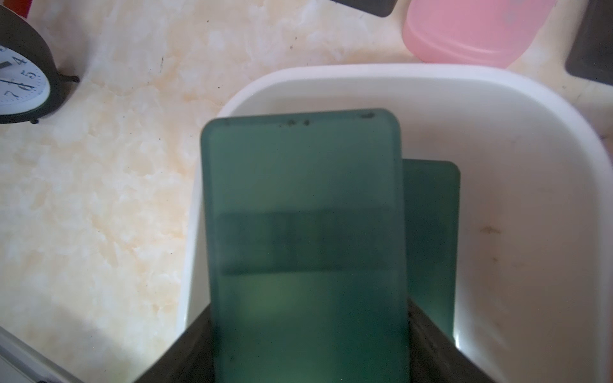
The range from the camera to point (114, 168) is twenty centimetres.
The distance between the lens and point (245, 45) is eighteen centimetres.
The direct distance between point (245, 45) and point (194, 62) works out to five centimetres.
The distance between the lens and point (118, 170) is twenty centimetres.
